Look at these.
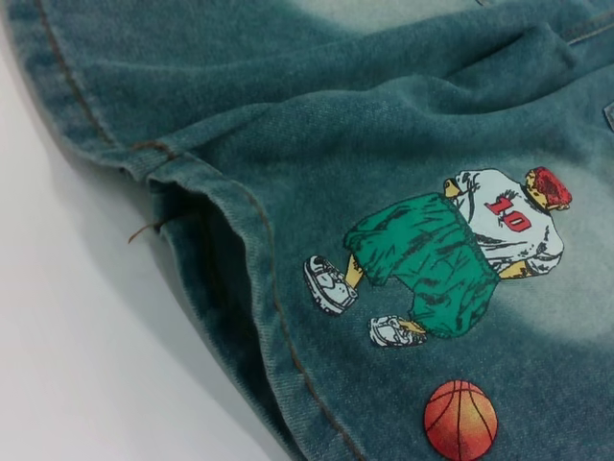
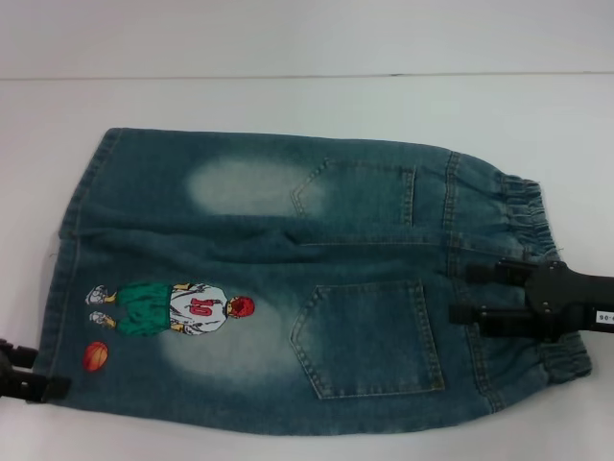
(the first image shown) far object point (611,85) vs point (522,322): Point (611,85).
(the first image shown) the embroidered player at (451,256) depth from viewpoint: 9.5 in.
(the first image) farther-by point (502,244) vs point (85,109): 1.7 in.
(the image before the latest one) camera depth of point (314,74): 10.0 in.
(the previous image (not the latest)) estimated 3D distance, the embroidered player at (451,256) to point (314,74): 3.8 in.
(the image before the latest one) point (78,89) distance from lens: 8.5 in.
